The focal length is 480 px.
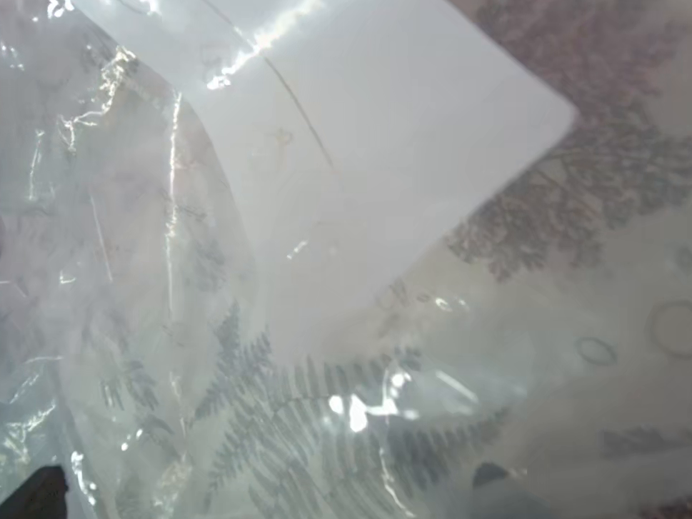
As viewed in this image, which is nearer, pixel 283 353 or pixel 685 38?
pixel 685 38

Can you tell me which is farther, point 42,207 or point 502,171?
point 42,207

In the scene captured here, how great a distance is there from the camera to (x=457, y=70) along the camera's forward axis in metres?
0.117

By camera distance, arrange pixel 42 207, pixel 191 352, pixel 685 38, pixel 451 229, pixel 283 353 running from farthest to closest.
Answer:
1. pixel 42 207
2. pixel 191 352
3. pixel 283 353
4. pixel 451 229
5. pixel 685 38

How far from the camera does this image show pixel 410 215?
4.85 inches

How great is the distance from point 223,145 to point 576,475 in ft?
0.415

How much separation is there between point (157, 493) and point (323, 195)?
127 mm

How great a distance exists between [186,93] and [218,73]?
0.018 metres

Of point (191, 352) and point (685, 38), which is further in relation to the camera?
point (191, 352)

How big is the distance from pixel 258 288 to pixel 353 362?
0.039m

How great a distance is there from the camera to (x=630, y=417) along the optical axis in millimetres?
101

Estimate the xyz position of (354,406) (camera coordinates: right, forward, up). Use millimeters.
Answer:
(1, 132, -36)

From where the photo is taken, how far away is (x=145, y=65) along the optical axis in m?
0.186

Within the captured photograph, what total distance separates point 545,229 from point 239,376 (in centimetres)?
9.9

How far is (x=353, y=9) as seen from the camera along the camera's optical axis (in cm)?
13.1

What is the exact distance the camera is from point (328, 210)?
136 mm

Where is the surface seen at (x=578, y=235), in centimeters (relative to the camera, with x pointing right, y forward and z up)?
(4.5, 10.5, 0.5)

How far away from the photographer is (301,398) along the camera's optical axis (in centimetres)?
14.2

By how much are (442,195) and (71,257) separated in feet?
0.622

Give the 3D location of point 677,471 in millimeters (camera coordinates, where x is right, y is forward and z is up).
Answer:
(56, 97, -34)

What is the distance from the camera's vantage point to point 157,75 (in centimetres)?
18.1

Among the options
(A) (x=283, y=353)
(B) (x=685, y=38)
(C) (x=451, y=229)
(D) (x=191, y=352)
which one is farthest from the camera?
(D) (x=191, y=352)

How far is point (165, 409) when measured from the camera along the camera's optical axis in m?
0.178
